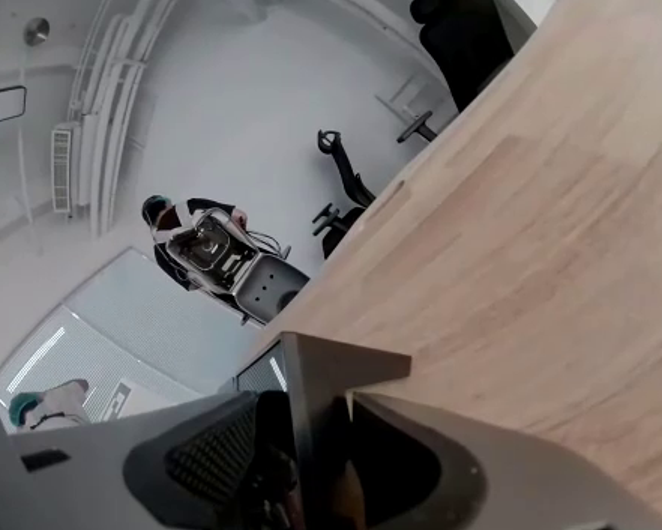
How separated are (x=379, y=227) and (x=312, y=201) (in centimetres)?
196.8

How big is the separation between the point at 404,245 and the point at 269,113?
2214 millimetres

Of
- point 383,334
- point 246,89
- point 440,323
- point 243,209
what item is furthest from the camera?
point 243,209

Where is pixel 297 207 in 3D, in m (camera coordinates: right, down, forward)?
(-0.334, -0.596, 2.320)

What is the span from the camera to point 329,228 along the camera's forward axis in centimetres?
232.4

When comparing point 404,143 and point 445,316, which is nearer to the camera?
point 445,316

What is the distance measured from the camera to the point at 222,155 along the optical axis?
81.79 inches

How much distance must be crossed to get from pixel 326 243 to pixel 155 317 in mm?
2085

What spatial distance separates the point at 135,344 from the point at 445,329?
2.741 m

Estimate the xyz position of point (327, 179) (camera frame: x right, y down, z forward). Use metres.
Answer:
(-0.018, -0.835, 2.169)

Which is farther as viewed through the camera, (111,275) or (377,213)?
(111,275)

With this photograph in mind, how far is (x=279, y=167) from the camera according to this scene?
2.129m

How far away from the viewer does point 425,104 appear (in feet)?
5.637

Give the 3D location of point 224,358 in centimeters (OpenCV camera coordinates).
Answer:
(-123.5, 109.2, 234.6)

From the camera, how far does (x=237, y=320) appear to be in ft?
9.143

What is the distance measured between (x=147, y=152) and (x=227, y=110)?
3.793 ft

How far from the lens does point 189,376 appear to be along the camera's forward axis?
195.0 centimetres

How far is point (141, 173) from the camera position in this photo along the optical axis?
84.80 inches

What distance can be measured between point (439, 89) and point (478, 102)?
1879 millimetres

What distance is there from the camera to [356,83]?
5.696ft

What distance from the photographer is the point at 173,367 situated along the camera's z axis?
1892mm

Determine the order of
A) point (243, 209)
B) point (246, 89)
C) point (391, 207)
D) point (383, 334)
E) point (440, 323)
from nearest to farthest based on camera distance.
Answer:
point (440, 323)
point (383, 334)
point (391, 207)
point (246, 89)
point (243, 209)
